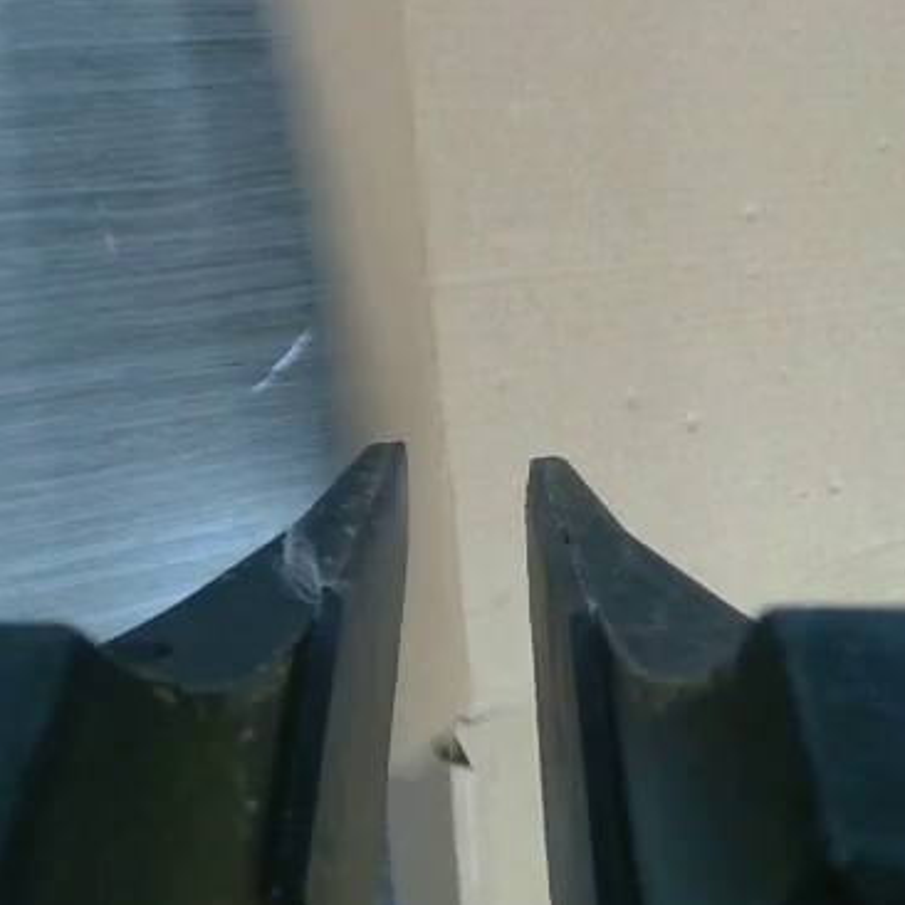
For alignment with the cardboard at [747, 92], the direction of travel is right.
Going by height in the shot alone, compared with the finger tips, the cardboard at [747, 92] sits higher.
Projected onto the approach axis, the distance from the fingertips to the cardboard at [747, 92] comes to 15 cm.
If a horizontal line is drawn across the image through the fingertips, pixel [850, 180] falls above it.
